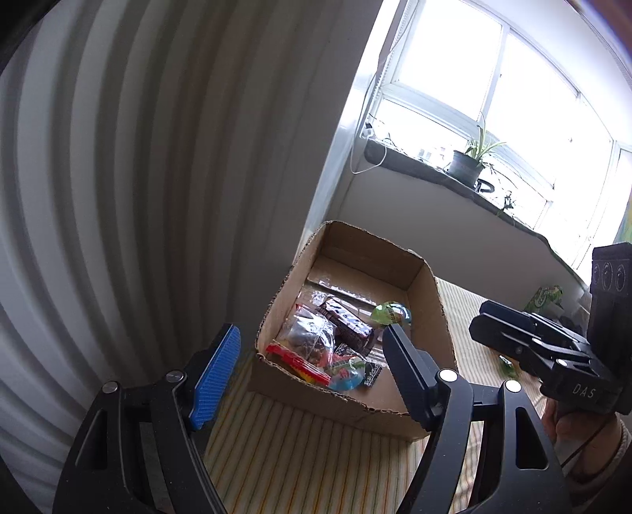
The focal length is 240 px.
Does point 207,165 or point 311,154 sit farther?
point 207,165

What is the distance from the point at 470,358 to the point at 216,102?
1.412ft

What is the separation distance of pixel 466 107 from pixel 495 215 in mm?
971

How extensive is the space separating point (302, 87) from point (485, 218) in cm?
87.6

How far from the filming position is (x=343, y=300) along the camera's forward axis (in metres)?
0.299

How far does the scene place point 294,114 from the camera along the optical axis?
0.518 feet

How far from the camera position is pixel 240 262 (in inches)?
9.34

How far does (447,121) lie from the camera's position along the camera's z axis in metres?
1.169

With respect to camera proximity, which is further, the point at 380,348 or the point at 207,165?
the point at 380,348

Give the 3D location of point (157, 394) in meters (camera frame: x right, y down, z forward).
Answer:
(-0.052, 0.044, 0.061)

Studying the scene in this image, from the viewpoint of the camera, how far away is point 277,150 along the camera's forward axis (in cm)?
17.5

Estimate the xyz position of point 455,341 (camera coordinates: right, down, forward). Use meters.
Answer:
(0.213, 0.116, 0.302)

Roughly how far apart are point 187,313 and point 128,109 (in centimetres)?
26.5

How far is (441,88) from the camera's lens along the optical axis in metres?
1.086

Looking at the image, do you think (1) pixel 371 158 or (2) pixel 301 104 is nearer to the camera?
(2) pixel 301 104

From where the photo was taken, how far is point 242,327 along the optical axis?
28.9 centimetres

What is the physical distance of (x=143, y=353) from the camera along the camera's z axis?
0.238 metres
